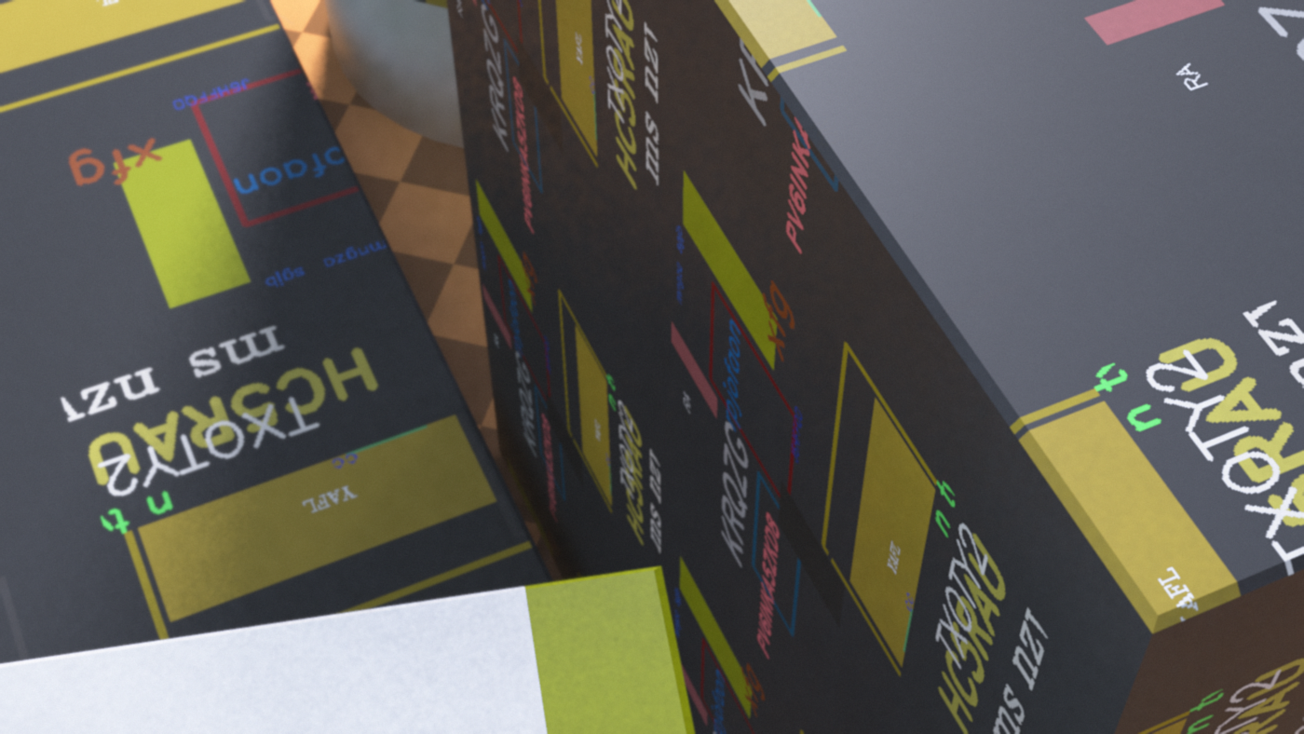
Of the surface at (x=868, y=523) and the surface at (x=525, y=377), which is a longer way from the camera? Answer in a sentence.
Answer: For the surface at (x=868, y=523) versus the surface at (x=525, y=377), the deeper object is the surface at (x=525, y=377).
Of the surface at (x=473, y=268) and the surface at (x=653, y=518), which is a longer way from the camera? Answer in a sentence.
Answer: For the surface at (x=473, y=268) versus the surface at (x=653, y=518), the deeper object is the surface at (x=473, y=268).
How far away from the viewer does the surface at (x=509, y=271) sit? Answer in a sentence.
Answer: Along the camera's viewing axis, the surface at (x=509, y=271) is 31.5 centimetres out.
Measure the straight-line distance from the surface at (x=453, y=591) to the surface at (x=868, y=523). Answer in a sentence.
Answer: Taking depth into account, the surface at (x=453, y=591) and the surface at (x=868, y=523) are 15.1 centimetres apart.
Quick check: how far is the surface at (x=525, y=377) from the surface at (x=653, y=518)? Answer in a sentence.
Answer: Going straight from the surface at (x=525, y=377) to the surface at (x=653, y=518) covers 6.0 centimetres.
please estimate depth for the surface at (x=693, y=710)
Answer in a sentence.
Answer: The surface at (x=693, y=710) lies at roughly 29.7 centimetres from the camera.
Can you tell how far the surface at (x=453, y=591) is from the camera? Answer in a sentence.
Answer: Looking through the camera, the surface at (x=453, y=591) is about 33.3 centimetres away.
